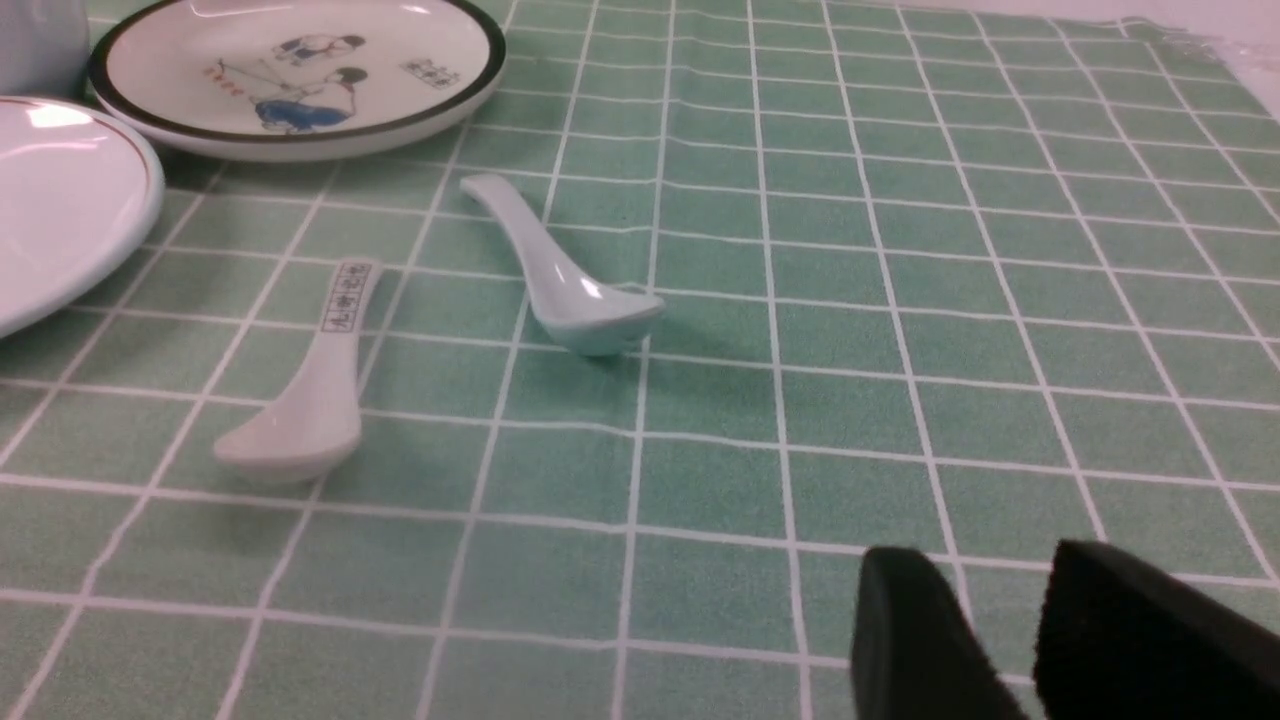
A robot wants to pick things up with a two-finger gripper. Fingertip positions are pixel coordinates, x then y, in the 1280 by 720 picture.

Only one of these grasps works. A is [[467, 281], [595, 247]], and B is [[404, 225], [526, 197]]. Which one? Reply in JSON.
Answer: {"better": "A", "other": "off_balance"}

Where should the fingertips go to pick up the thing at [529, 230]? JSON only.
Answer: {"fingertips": [[488, 292], [587, 259]]}

